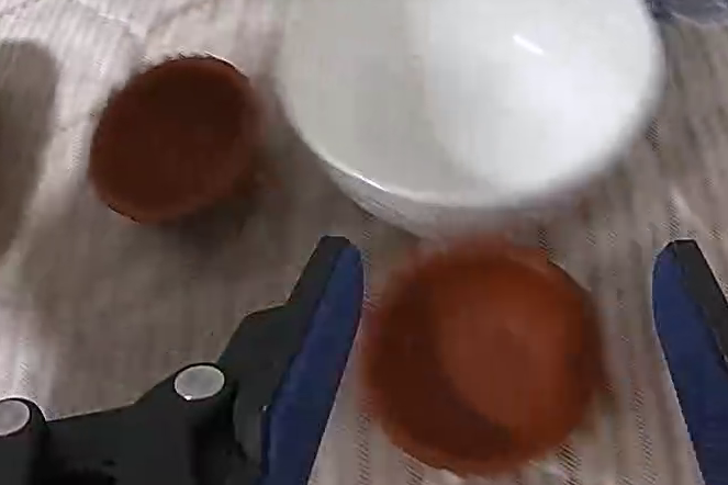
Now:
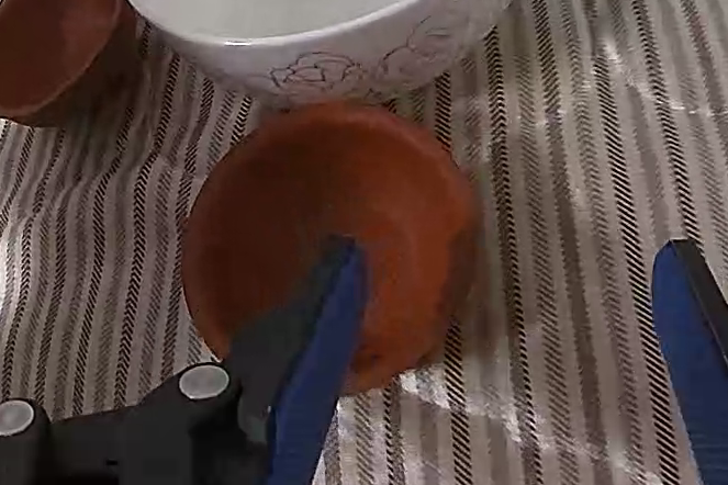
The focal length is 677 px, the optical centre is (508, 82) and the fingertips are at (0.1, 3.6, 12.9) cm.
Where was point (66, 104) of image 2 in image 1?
[202, 215]
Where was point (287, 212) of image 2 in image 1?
[436, 340]
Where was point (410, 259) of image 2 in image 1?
[537, 372]
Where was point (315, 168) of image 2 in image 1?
[460, 302]
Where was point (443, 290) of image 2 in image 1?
[564, 404]
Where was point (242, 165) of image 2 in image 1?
[394, 296]
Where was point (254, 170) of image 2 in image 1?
[405, 302]
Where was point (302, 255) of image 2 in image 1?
[445, 373]
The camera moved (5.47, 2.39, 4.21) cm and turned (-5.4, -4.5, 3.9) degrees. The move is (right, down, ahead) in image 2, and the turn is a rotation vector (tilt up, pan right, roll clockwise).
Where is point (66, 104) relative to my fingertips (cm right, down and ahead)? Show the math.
Match in image 1: (202, 215)
Lens distortion: too large to triangulate
Depth ≈ 18.4 cm
Right of the camera ≈ -14.3 cm
Down from the camera ≈ 0.7 cm
Offset = (right, down, depth) - fingertips = (-14.3, 0.7, 18.4) - (0.1, 3.6, 12.9) = (-14.4, -2.9, 5.5) cm
Between the fingers? no
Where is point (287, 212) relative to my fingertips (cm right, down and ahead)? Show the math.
Match in image 1: (436, 340)
Lens distortion: noticeable, but triangulation still works here
With the camera's turn undone = (436, 340) rotated by (5.4, 4.5, -3.9) degrees = (506, 271)
Disparity in x = 506 - 287 = 219 px
Pixels from centre = 506 - 508 = -2 px
Depth = (focal length * move right - pixels from centre * move ahead) / disparity = (677 * 5.47 - (-2) * 4.21) / 219 = (3703.19 - (-8.42)) / 219 = 3711.61 / 219 = 16.9 cm
Right of the camera ≈ -5.8 cm
Down from the camera ≈ 3.4 cm
Offset = (right, down, depth) - fingertips = (-5.8, 3.4, 16.9) - (0.1, 3.6, 12.9) = (-5.9, -0.2, 4.0) cm
Between the fingers? no
